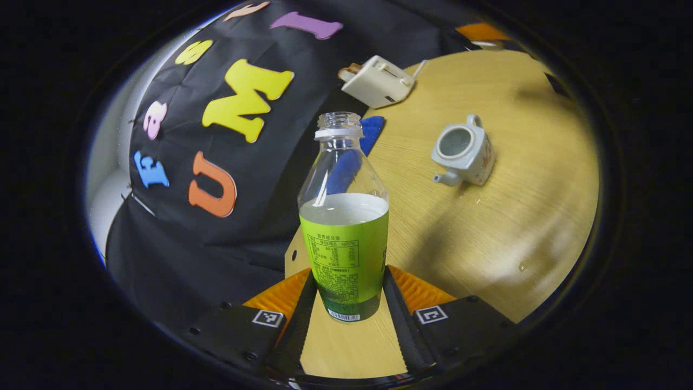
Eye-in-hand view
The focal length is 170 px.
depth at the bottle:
9.2 cm
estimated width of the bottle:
5.1 cm
